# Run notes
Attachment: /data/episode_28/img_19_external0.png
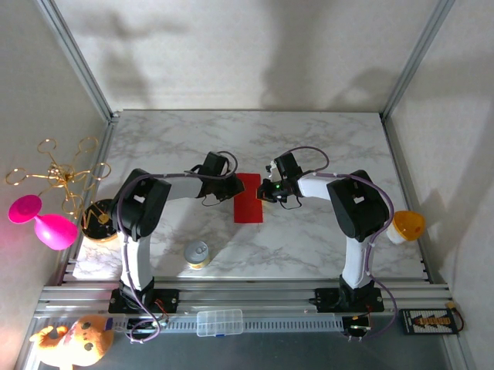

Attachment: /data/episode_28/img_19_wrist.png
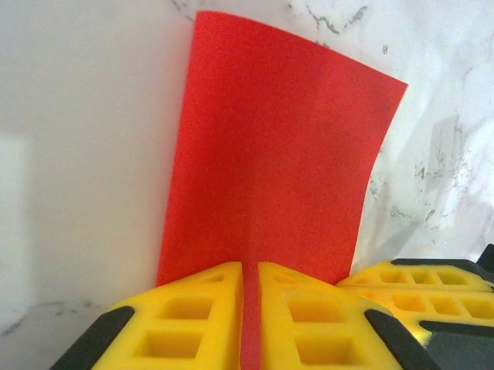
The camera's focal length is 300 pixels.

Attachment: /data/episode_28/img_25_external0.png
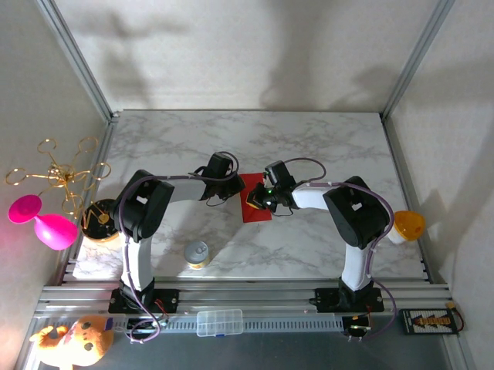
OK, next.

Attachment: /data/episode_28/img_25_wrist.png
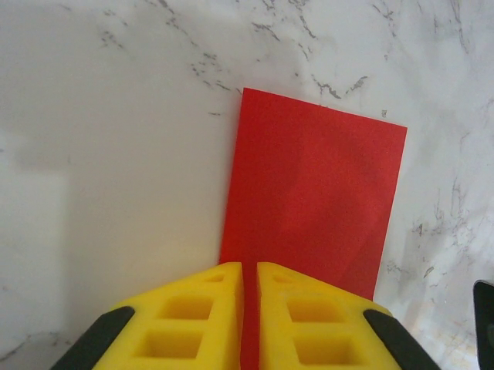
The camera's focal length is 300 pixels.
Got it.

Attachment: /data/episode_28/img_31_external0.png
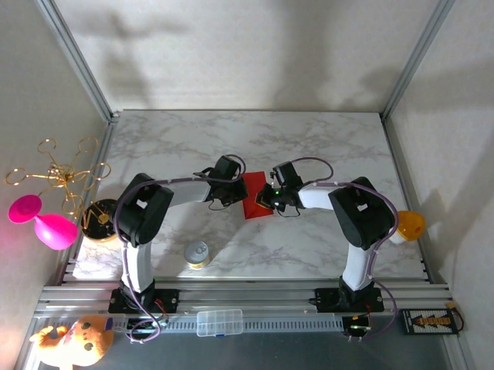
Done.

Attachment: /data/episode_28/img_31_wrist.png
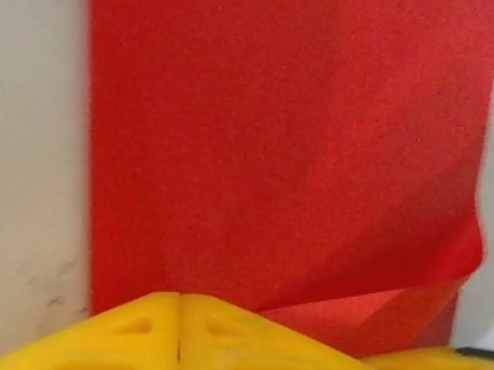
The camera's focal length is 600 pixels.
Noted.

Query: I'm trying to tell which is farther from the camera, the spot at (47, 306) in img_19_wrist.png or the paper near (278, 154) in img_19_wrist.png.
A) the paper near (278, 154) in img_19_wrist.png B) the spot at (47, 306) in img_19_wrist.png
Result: A
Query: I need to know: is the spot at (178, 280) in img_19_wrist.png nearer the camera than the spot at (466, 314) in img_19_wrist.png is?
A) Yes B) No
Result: A
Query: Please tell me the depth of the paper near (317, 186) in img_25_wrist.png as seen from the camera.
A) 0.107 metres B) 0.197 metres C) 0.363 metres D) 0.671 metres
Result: A
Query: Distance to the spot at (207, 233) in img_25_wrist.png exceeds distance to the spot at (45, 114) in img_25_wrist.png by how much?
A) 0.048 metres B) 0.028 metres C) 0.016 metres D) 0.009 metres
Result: B
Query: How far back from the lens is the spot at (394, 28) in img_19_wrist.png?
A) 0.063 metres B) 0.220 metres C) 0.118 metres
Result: C
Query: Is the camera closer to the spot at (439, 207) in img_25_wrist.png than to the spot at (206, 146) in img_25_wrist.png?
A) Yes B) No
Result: B
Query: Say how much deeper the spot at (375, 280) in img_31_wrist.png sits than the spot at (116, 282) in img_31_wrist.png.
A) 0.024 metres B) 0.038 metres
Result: B
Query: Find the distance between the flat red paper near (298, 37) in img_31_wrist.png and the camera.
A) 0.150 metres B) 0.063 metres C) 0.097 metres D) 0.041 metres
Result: C
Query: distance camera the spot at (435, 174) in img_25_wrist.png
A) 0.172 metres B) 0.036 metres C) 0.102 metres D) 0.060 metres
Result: A
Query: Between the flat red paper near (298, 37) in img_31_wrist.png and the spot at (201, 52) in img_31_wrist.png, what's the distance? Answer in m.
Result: 0.019 metres.
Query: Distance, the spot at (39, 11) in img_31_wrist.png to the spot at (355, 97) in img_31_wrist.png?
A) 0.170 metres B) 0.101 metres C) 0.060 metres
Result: C
